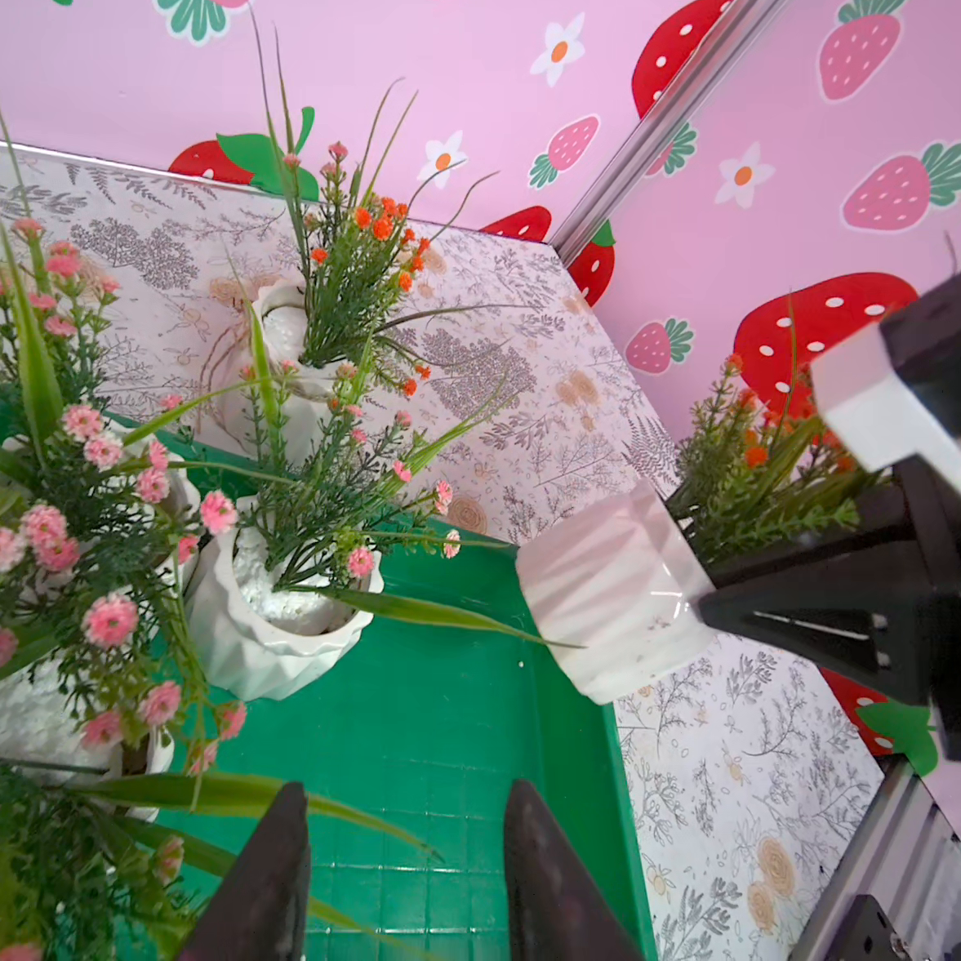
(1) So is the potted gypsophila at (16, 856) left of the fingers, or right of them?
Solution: left
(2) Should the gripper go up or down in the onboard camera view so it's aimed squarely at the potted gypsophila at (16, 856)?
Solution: down
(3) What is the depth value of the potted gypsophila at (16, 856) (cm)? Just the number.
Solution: 13
